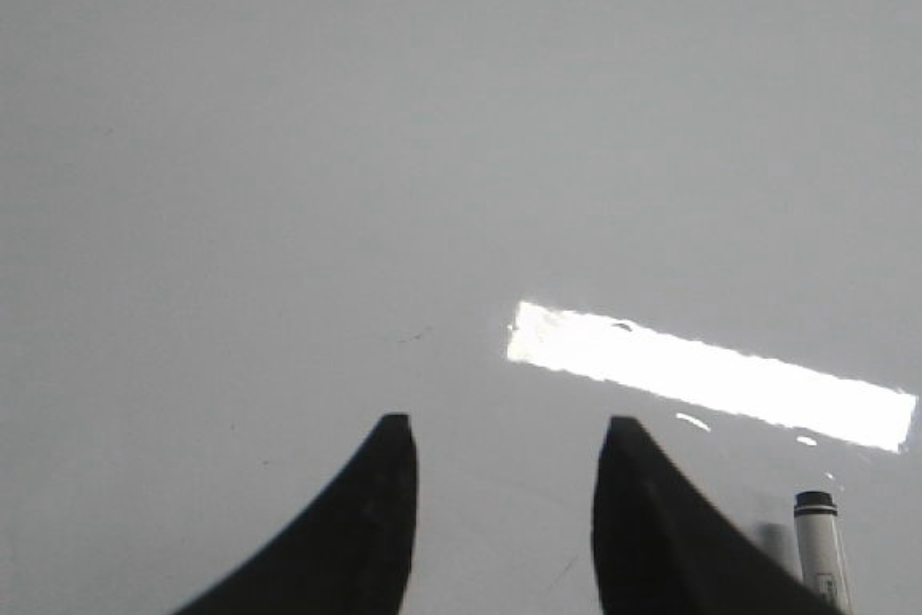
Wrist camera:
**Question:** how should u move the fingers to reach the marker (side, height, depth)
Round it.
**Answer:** Right: 0.11 m / down: 0.13 m / forward: 0.13 m.

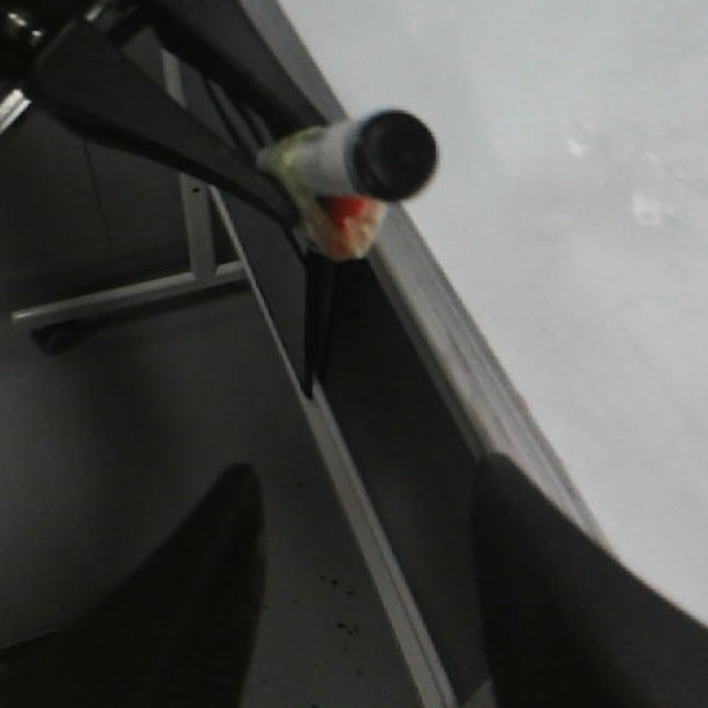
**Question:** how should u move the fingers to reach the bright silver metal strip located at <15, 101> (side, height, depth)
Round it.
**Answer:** Left: 0.09 m / up: 0.05 m / forward: 0.11 m.

